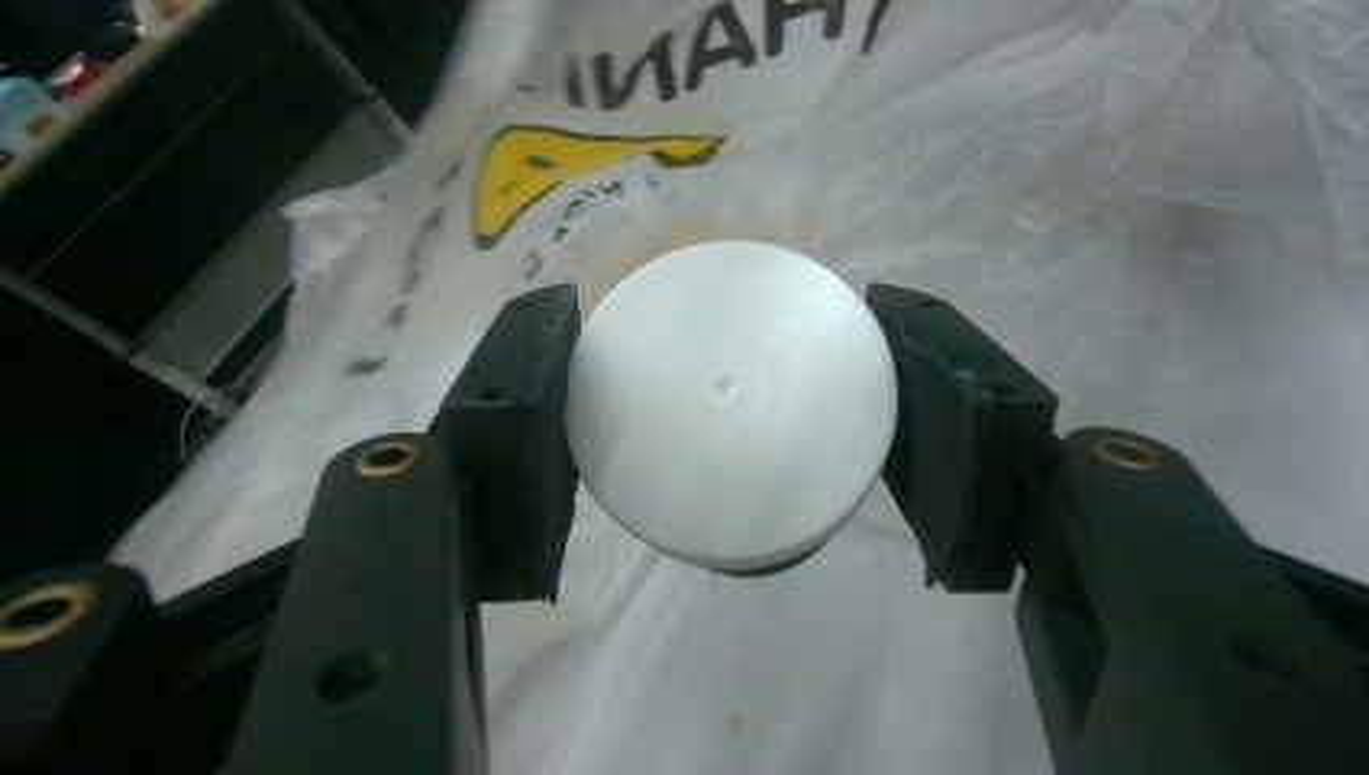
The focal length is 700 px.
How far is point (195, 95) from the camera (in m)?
1.34
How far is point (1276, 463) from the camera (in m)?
0.17
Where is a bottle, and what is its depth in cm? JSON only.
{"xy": [731, 405], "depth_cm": 9.4}
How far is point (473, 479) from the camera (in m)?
0.08
